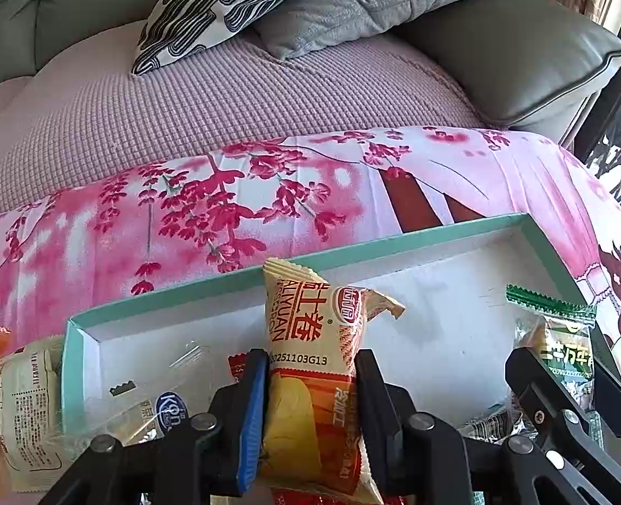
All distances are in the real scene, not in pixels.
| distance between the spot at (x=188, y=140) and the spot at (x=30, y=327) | 19.6 centimeters |
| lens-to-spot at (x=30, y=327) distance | 15.5 centimeters |
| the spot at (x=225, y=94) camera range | 29.2 centimeters |
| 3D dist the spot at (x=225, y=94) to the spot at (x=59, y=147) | 17.8 centimeters |
